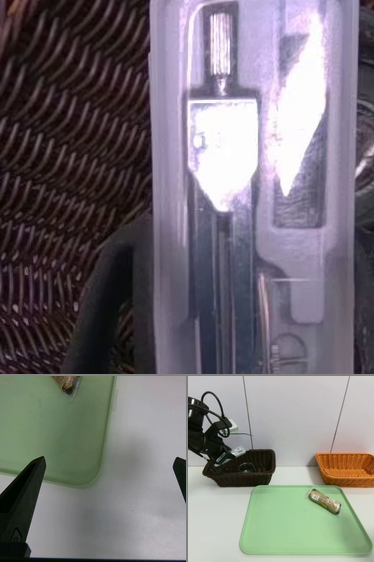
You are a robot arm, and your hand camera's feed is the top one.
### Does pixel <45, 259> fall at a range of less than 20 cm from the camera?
No

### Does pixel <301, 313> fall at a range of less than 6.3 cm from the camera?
No

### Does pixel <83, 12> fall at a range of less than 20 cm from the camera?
No

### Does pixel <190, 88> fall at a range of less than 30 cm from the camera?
Yes

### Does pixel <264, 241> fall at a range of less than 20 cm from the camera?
Yes

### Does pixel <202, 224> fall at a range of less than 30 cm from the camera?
Yes

